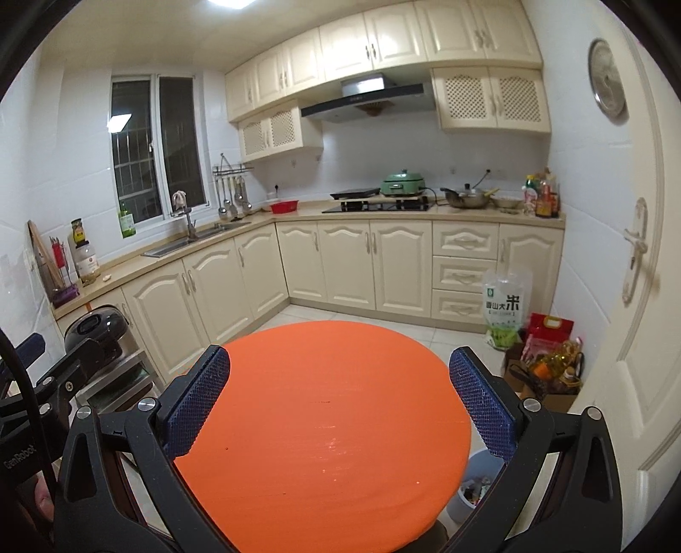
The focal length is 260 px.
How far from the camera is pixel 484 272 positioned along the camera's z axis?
4.457 ft

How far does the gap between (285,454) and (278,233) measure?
182.3cm

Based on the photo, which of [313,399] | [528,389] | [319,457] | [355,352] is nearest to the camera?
[319,457]

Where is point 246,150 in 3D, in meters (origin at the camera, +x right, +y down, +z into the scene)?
(-0.851, -1.163, 2.146)

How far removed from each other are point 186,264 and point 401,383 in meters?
1.358

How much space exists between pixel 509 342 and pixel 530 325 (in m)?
0.321

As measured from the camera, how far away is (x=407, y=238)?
5.010 feet

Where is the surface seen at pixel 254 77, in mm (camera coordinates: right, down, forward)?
(-707, -1687, 1690)

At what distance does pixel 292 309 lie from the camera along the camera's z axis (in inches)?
84.10

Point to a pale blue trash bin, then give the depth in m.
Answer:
(476, 480), 0.531 m

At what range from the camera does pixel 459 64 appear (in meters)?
1.095

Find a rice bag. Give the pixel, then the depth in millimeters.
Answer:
[504, 306], 1262 millimeters

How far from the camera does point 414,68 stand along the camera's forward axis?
124.2 cm

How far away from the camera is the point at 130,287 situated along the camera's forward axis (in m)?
1.022

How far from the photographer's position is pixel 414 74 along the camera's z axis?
4.338 ft

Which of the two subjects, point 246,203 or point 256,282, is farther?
point 246,203

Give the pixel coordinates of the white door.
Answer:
(629, 297)

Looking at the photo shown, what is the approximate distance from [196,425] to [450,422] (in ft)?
1.222

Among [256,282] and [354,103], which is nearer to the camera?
[354,103]

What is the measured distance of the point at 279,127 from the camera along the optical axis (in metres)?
1.904
